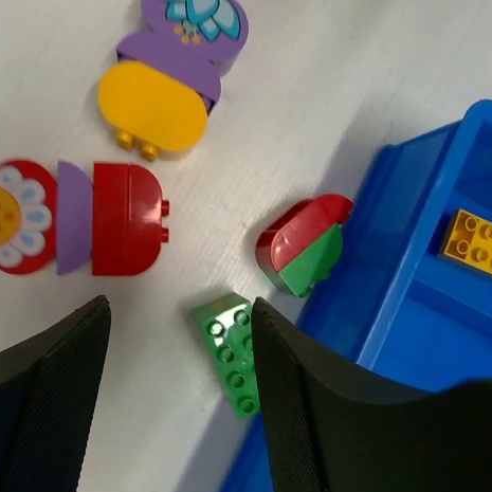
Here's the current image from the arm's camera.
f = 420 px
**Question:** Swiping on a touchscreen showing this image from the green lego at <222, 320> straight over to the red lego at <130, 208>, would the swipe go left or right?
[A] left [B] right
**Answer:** [A]

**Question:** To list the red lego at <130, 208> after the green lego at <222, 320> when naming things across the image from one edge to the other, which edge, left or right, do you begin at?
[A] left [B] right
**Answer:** [B]

